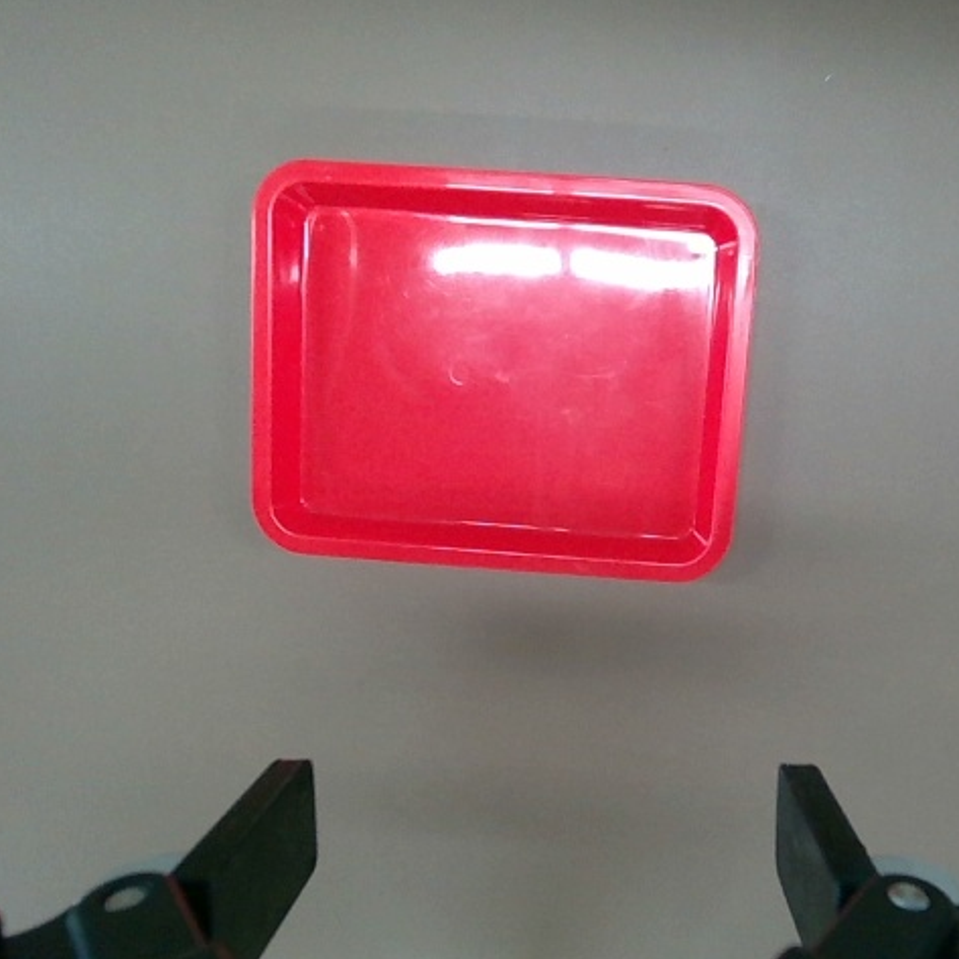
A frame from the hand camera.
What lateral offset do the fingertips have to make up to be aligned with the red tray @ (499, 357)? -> Probably 59 mm left.
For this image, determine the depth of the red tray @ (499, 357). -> 550 mm or so.
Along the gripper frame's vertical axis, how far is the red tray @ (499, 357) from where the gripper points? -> Go 116 mm up.
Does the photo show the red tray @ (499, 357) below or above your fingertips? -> The red tray @ (499, 357) appears above the fingertips in the photo.
